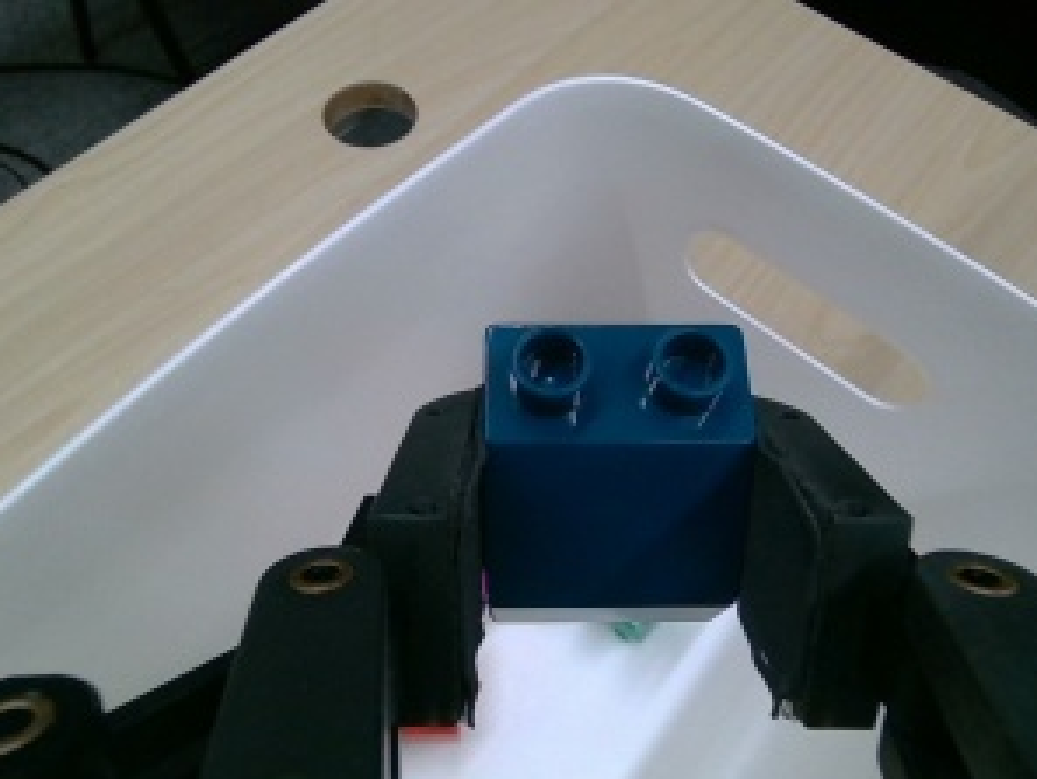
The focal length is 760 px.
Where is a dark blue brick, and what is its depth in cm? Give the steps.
Pixel: (616, 473)
Edges: (618, 326), (618, 616)
Size in pixels = 616 - 326 = 290 px
Real size ≈ 3.8 cm
Distance = focal length · real size / size in pixels = 760 · 3.8 / 290 = 10.0 cm
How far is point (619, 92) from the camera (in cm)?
20.9
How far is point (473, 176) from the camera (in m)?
0.202
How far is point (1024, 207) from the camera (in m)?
0.400
